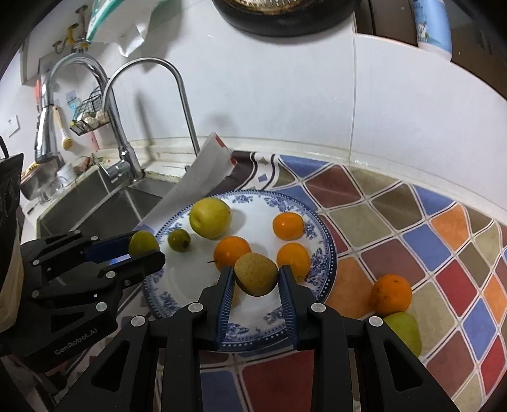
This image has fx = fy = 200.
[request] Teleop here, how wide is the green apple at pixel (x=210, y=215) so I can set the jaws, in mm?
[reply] 47 millimetres
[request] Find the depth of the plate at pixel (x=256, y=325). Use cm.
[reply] 14.7 centimetres
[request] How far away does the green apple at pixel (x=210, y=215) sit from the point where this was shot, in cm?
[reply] 21.1 centimetres
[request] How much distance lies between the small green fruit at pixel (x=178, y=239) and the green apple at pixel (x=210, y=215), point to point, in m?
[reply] 0.049 metres
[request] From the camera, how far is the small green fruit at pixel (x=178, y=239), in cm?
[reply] 21.4 centimetres
